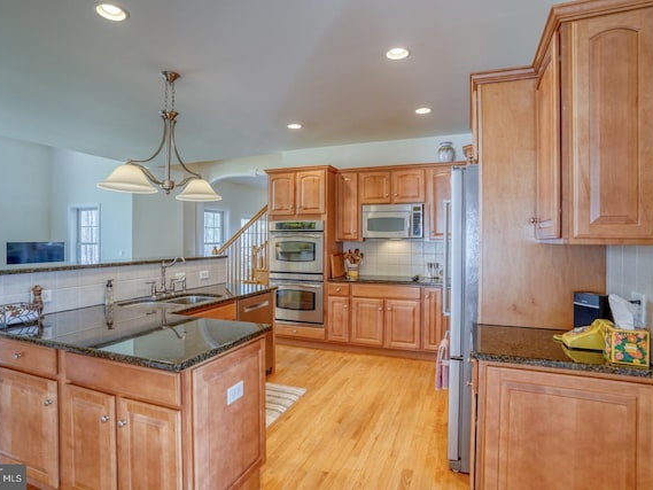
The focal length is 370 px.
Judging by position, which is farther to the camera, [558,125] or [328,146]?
[328,146]

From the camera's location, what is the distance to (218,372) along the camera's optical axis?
1.63 meters

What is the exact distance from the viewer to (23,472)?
1819mm

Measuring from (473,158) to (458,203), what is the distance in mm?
292

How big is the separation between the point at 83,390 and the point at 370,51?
8.50 feet

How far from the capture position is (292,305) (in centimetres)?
467

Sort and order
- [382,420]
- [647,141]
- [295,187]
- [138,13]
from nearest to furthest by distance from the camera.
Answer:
[647,141]
[138,13]
[382,420]
[295,187]

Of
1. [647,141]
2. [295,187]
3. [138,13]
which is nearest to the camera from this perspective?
[647,141]

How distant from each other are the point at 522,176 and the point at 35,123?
5.01 metres

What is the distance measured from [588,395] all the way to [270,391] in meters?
2.49

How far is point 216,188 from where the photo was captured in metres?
8.33

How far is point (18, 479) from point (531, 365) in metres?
2.54

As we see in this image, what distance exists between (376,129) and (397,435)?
3.19 metres

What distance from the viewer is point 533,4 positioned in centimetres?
204

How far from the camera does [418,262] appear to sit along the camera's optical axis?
473 cm

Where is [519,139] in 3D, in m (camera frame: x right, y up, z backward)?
(1.06, 0.58, -2.04)

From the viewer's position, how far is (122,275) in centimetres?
265

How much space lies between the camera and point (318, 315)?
454 centimetres

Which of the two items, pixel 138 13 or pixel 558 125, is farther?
pixel 138 13

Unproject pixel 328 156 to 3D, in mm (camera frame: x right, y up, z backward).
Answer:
(27, 1243, -5145)

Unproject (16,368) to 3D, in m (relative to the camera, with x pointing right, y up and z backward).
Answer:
(-1.62, -0.65, -1.86)

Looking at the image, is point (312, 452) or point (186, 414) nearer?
point (186, 414)

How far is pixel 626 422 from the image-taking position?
1.44 m
